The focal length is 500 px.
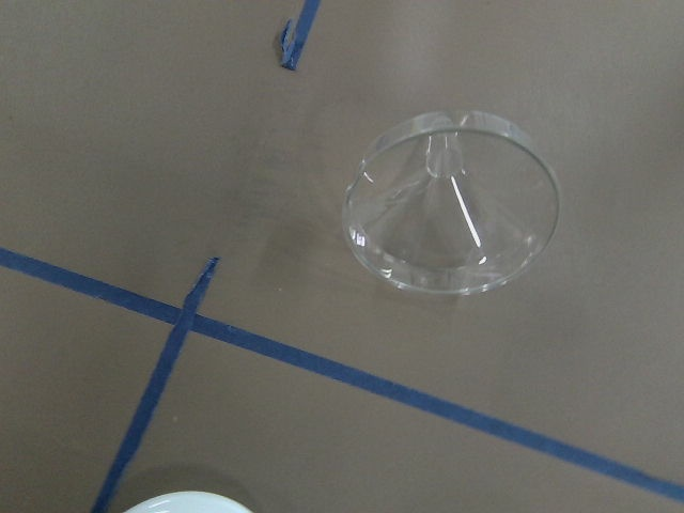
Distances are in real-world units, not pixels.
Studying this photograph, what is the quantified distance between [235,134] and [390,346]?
0.543ft

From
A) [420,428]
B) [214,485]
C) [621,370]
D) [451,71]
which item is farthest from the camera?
[451,71]

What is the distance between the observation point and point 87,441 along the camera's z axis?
266mm

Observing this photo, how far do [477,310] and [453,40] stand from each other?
19.5cm

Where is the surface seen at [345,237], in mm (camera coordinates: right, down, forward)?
(2, -14, 312)

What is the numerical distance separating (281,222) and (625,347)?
23.6cm

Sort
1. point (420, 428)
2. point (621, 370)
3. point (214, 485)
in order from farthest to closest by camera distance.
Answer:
point (621, 370) > point (420, 428) > point (214, 485)

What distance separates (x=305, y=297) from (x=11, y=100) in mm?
216

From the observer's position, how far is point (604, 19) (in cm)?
38.0

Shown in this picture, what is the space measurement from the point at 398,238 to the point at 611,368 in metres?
0.160

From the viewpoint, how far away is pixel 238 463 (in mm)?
274

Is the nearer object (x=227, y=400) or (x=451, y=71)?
(x=227, y=400)

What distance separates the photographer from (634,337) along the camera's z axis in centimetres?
32.5

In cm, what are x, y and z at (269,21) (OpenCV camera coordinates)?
(-5.0, -16.2, 33.9)

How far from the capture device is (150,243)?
0.294 meters

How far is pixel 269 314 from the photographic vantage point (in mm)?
294

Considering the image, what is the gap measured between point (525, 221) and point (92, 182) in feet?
0.901

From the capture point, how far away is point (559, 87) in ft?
1.184

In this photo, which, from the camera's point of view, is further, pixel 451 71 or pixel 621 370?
pixel 451 71

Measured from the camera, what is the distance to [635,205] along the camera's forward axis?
0.347 m

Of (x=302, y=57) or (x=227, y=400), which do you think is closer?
(x=227, y=400)

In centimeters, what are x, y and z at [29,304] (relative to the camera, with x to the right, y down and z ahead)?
(-17.5, 2.5, 27.7)

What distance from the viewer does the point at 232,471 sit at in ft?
0.894
